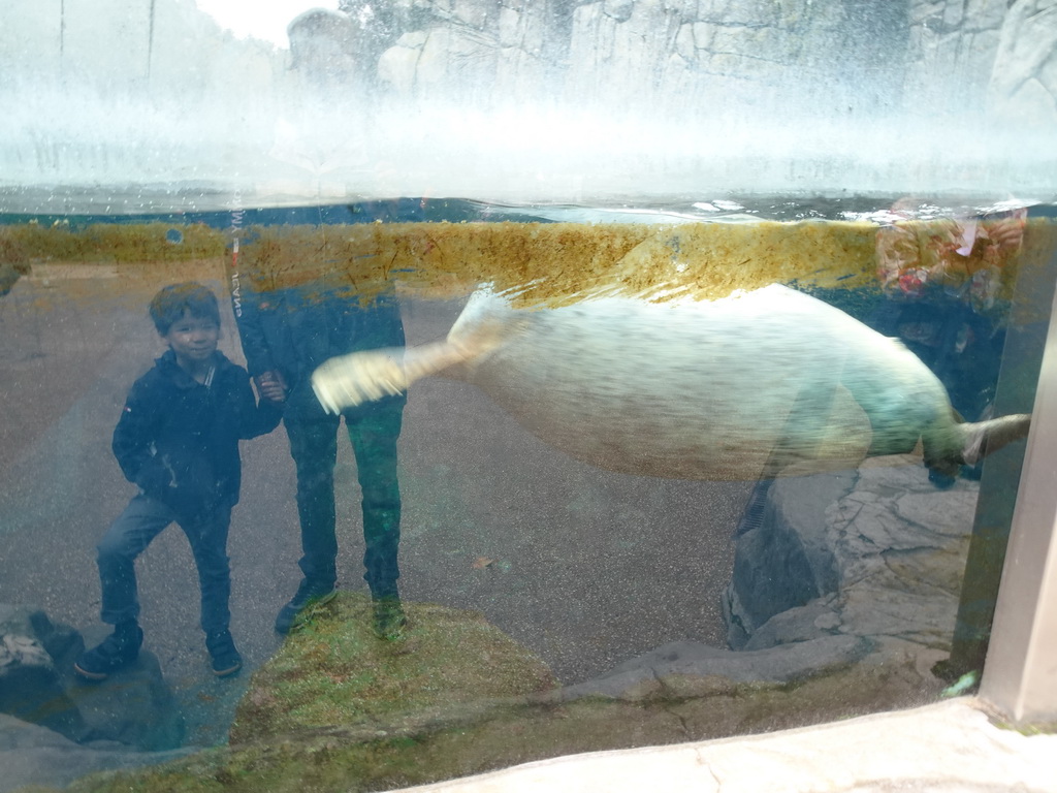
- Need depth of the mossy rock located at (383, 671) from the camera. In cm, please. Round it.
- Maybe 202 centimetres.
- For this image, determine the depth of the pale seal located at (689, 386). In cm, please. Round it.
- The depth is 200 centimetres.
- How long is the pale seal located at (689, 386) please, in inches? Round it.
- Looks like 61 inches.
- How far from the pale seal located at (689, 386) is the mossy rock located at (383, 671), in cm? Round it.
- 92 centimetres
